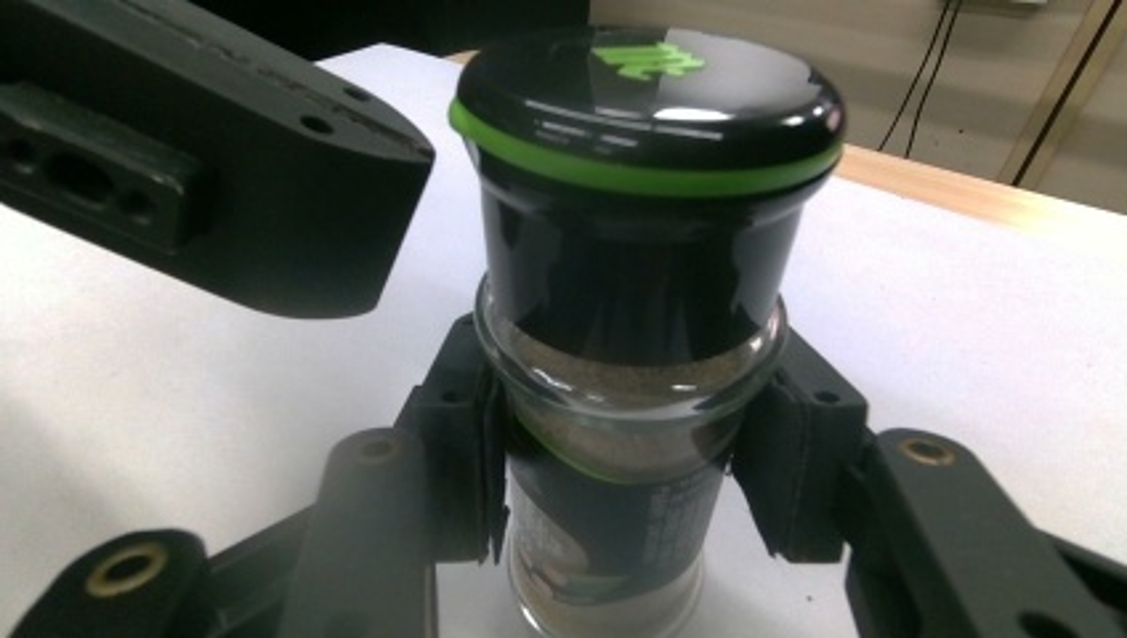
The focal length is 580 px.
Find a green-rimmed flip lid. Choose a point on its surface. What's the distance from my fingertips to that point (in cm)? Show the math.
Where the fingertips would meet: pixel (608, 352), depth ≈ 11.2 cm
Green-rimmed flip lid: pixel (639, 112), depth ≈ 4.3 cm
Ahead = object depth − fingertip depth = 4.3 − 11.2 = -6.9 cm
Right of the fingertips ≈ -0.3 cm
Down from the fingertips ≈ -2.2 cm
Total distance = √(ahead² + right² + down²) = √((-6.9)² + (-0.3)² + (-2.2)²) = 7.2 cm
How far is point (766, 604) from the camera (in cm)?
12.3
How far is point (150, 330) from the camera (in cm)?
19.1
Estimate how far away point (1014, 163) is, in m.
1.141
